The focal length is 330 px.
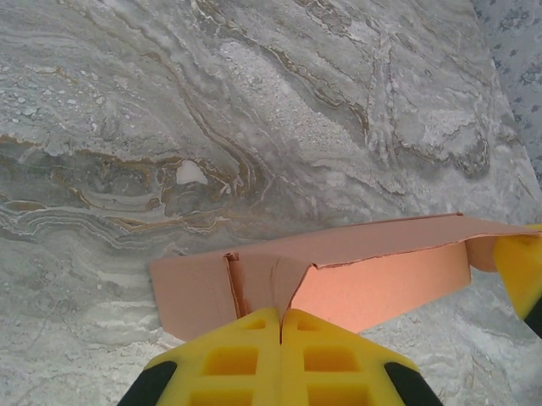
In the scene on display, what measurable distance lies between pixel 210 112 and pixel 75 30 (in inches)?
3.90

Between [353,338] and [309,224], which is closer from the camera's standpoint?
[353,338]

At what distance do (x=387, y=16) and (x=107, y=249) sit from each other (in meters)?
0.439

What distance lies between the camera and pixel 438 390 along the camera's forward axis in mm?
294

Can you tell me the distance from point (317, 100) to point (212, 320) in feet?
0.787

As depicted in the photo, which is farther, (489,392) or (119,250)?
(489,392)

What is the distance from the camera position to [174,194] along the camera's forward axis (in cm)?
21.8

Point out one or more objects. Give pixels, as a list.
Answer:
- paper box (381, 283)

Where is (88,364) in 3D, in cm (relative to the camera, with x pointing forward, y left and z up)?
(17.0, 9.6, -8.3)

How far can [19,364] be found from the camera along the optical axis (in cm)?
15.6

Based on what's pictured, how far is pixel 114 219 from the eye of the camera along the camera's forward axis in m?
0.195

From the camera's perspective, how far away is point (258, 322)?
3.21 inches

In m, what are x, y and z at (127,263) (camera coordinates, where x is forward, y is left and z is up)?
(0.192, 0.086, -0.035)

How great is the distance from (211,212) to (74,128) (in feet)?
0.319

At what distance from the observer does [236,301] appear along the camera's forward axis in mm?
120

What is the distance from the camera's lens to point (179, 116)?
236mm

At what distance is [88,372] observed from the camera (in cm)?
16.9

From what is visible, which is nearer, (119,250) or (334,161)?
(119,250)
